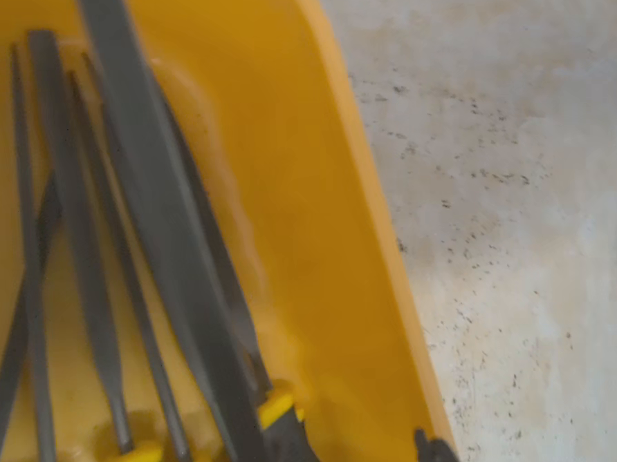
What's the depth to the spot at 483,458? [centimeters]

22.3

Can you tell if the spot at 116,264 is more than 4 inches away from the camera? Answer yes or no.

Yes

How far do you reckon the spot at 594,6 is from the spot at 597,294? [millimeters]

179

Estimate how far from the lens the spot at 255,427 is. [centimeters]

6.9

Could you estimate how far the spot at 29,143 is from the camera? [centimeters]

13.4

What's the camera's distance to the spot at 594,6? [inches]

11.5

